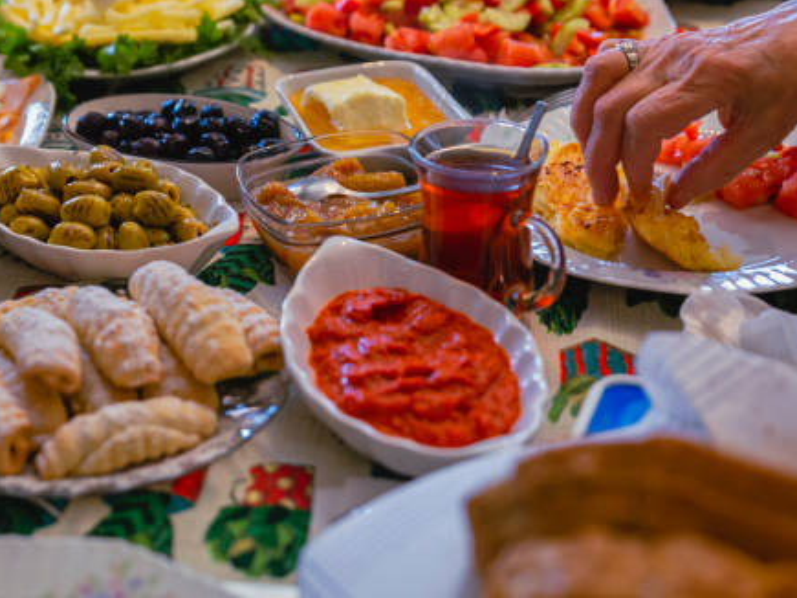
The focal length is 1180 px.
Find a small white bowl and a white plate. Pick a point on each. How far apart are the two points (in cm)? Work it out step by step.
Small white bowl: at (94, 259), depth ~ 57.5 cm
White plate: at (433, 61), depth ~ 78.3 cm
Difference in the image plane ~ 21.9 cm
Depth difference = 78.3 - 57.5 = 20.8 cm
Distance = sqrt(difference in the image plane**2 + depth difference**2) = sqrt(21.9**2 + 20.8**2) = 30.2 cm
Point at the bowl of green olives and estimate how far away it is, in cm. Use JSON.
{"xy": [94, 210], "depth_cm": 58.3}
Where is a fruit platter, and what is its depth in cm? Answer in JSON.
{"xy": [457, 10], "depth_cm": 83.0}
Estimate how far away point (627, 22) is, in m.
0.835
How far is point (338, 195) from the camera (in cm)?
61.2
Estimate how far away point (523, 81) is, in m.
0.770
